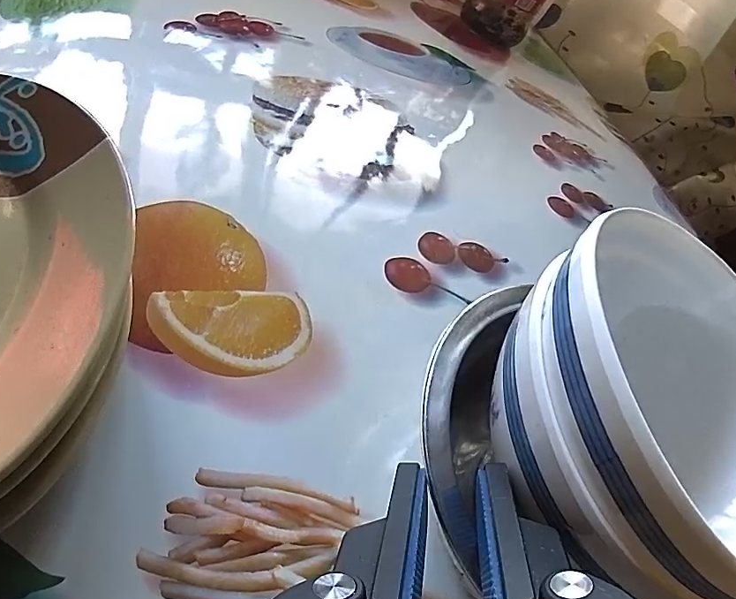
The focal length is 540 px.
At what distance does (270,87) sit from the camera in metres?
0.262

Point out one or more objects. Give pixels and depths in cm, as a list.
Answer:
- steel bowl (453, 386): 13.1 cm
- glossy fruit-print cloth (295, 121): 25.3 cm

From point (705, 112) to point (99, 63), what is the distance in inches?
25.65

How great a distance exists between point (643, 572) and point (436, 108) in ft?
0.952

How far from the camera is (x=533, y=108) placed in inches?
15.32

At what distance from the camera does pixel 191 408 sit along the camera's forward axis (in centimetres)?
15.1

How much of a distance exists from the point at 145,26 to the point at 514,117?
0.827ft

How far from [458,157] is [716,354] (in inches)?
7.31

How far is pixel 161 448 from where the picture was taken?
0.459 ft

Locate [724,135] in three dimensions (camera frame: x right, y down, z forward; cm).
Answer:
(45.8, -22.8, 57.8)

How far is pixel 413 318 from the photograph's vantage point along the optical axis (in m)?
0.206

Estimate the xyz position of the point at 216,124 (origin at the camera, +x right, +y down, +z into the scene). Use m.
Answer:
(-0.070, -0.079, 0.230)

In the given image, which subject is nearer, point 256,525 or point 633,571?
point 633,571

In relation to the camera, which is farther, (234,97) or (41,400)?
(234,97)

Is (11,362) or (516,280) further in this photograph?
(516,280)

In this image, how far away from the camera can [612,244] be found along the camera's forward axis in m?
0.133

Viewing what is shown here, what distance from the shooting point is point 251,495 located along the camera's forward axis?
0.466 ft

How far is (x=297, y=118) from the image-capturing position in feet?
0.836
